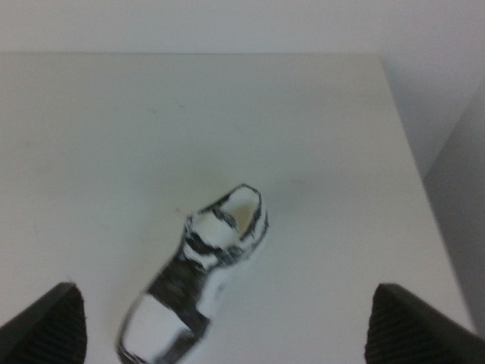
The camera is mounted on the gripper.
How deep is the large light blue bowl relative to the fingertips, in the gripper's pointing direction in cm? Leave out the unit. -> No large light blue bowl visible
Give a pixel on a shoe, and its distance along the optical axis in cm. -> <195, 278>, 34.0cm
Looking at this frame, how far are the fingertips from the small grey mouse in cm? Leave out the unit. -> No small grey mouse visible
